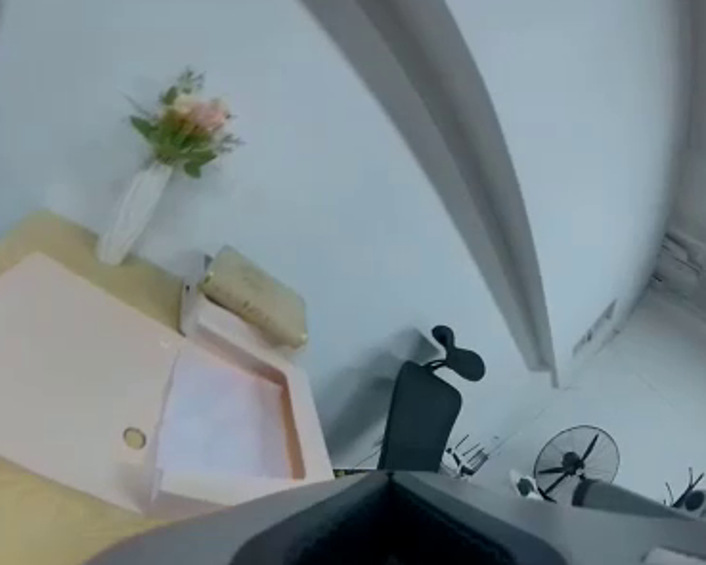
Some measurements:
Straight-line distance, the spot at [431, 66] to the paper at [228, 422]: 85 cm.
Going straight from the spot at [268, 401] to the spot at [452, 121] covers 82 cm.
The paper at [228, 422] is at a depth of 40 cm.
